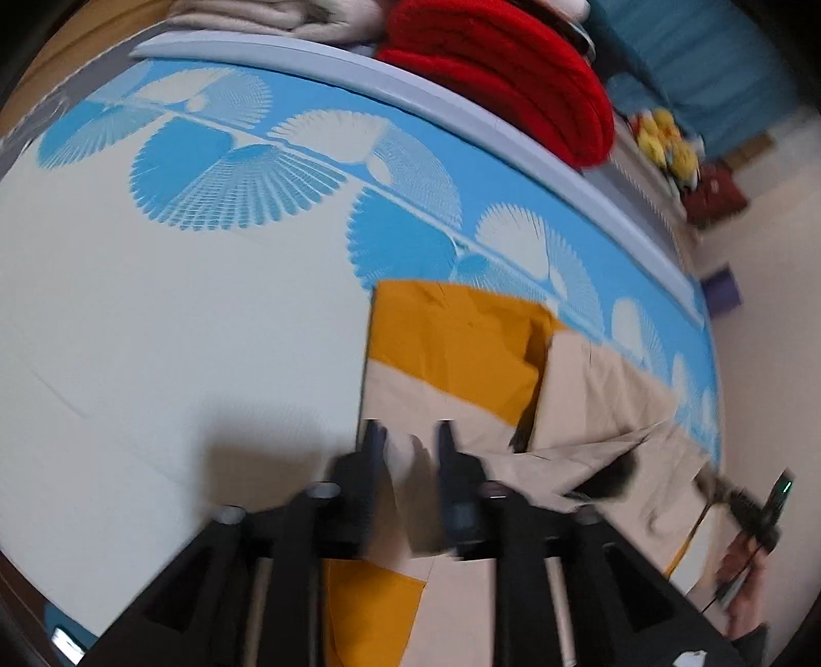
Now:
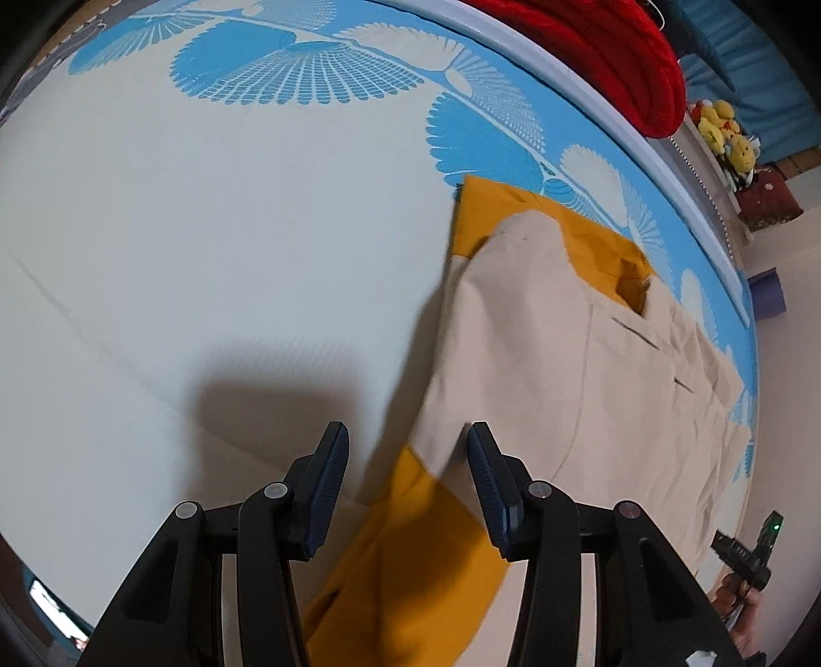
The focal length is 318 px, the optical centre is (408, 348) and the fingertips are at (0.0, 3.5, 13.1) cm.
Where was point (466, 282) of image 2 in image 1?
[381, 383]
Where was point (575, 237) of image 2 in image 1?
[483, 313]
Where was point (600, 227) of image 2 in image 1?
[505, 298]
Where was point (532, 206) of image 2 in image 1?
[438, 298]
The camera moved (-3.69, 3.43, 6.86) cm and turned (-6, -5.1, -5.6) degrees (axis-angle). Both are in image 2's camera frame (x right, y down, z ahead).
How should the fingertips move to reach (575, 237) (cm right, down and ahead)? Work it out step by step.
In image 1: (483, 313)
Lens distortion: too large to triangulate
Depth by eye ≈ 22.9 cm
Right of the camera ≈ 14.1 cm
Down from the camera ≈ -9.4 cm
From the fingertips = (right, down, depth) − fingertips = (14.1, -9.4, 22.9) − (0.0, 3.5, 13.1) = (14.1, -12.9, 9.8) cm
Would the fingertips close on that exact spot? no
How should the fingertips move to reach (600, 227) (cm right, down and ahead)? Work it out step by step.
In image 1: (505, 298)
Lens distortion: too large to triangulate
Depth by eye ≈ 23.4 cm
Right of the camera ≈ 17.3 cm
Down from the camera ≈ -10.9 cm
From the fingertips = (right, down, depth) − fingertips = (17.3, -10.9, 23.4) − (0.0, 3.5, 13.1) = (17.3, -14.4, 10.3) cm
Would the fingertips close on that exact spot? no
